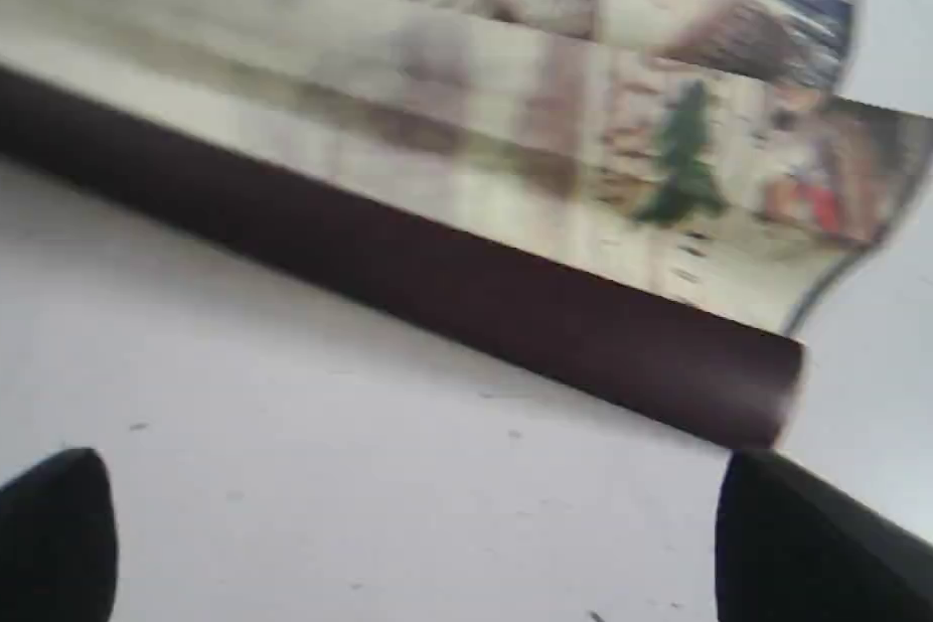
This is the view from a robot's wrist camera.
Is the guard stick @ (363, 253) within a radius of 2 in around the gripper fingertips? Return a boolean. false
